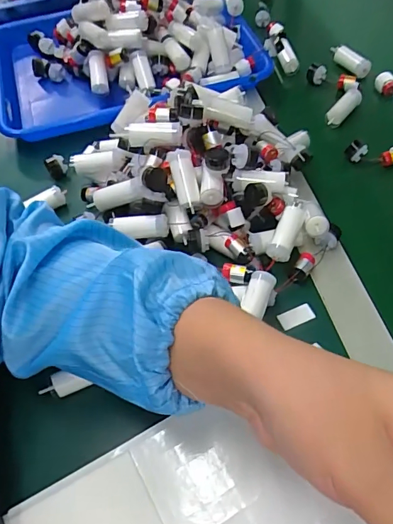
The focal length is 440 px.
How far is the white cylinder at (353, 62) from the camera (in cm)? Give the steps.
Opposite edges: (331, 47), (369, 73)
Real span ≈ 5.9 cm
Span in the image = √((369 - 331)² + (73 - 47)²) = 46 px
Depth = focal length × real span / span in the image = 440 × 5.9 / 46 = 56.4 cm
